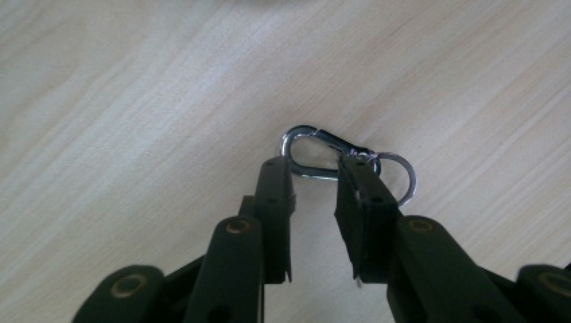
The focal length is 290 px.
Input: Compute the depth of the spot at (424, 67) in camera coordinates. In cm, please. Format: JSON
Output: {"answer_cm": 13.6}
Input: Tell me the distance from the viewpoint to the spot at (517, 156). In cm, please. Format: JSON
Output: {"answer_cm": 14.9}
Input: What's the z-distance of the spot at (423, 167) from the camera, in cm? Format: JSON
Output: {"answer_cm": 14.4}
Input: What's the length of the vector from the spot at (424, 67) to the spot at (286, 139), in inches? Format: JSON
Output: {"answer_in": 2.9}
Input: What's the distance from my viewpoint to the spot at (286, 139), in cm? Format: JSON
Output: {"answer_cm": 13.3}
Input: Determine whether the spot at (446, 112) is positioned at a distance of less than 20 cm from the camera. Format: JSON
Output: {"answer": true}
